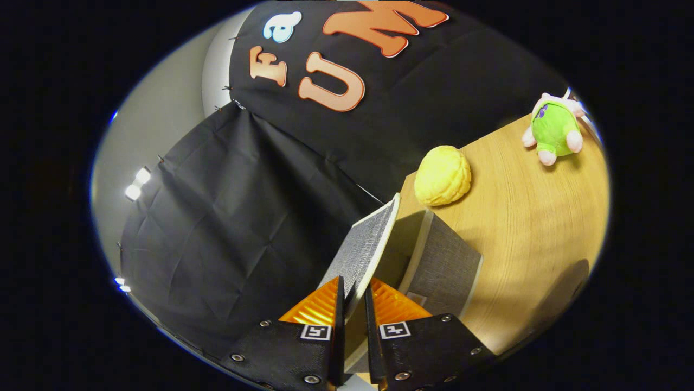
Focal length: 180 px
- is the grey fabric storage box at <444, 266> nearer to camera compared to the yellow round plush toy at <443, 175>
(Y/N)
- Y
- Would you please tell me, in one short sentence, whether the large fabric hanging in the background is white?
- No, the large hanging fabric is black.
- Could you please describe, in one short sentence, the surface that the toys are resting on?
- They are resting on a light brown tabletop with a wood-grain look.
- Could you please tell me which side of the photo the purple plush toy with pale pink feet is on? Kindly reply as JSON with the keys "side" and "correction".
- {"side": "right", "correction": "The plush toy with pale pink feet is mainly green, not purple."}
